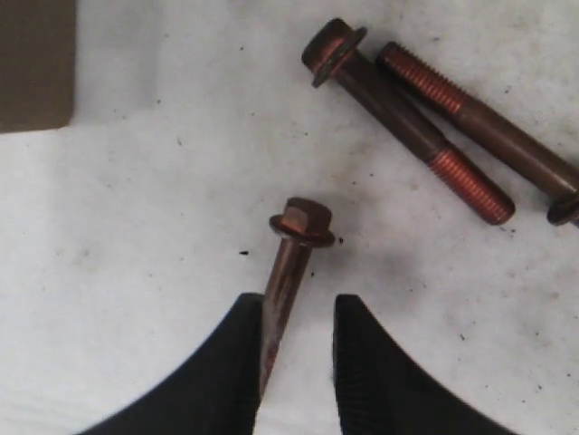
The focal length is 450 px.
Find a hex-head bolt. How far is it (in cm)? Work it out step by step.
Pixel: (332, 56)
Endpoints: (318, 33), (457, 195)
Apparent span = sqrt((457 - 318)^2 + (195 - 33)^2) = 213 px
Real span: about 5.8 cm
Depth = focal length * real span / apparent span = 450 * 5.8 / 213 = 12.3 cm
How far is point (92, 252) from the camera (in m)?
0.154
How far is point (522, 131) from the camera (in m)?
0.119
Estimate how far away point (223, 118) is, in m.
0.140
